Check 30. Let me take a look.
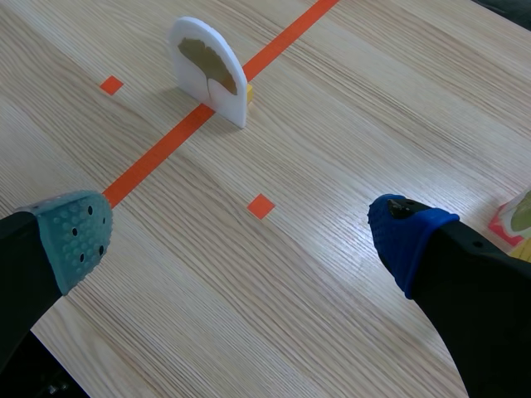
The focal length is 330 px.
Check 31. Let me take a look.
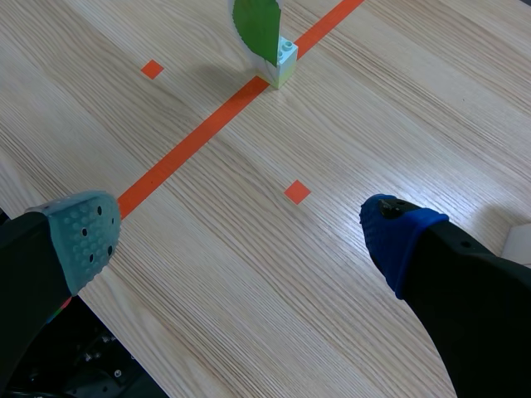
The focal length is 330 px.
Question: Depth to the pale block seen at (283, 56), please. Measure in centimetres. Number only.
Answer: 32.8

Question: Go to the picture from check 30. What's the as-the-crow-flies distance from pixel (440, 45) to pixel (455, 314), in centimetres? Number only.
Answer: 41.3

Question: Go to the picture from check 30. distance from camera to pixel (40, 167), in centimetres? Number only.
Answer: 32.2

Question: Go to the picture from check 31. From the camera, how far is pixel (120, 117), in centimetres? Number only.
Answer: 35.0

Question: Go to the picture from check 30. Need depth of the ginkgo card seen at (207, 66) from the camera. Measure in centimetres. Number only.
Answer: 29.4

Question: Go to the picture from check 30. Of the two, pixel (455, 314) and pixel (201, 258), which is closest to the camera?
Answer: pixel (455, 314)

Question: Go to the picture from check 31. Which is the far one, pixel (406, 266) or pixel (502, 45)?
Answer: pixel (502, 45)

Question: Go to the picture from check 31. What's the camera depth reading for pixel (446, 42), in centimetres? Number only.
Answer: 39.1

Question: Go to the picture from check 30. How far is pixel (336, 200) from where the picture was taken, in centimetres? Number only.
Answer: 31.8

